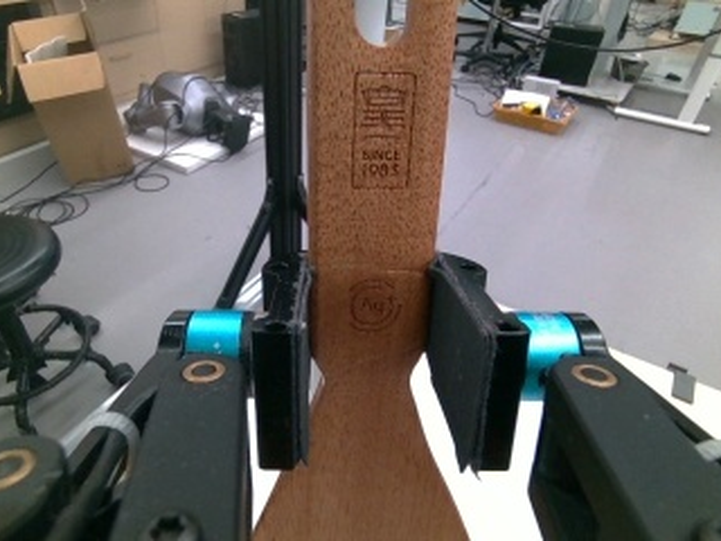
I want to know how far pixel <622, 386> is from the camera.
0.07 m
I want to know how far the stamped handle near <375, 204> is from the camera.
0.09 m
I want to know how far pixel <528, 93> is from the camera.
2.94 m
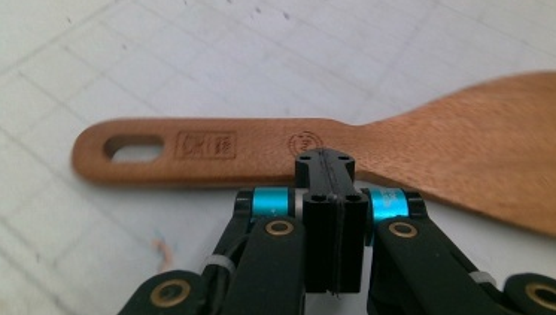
I want to know how far pixel <43, 238> is from the camera.
0.10 m
I want to know how far the wooden rice paddle near <391, 157> is from the camera.
0.10 m
I want to know how far pixel <349, 273> is from the camera.
0.07 m
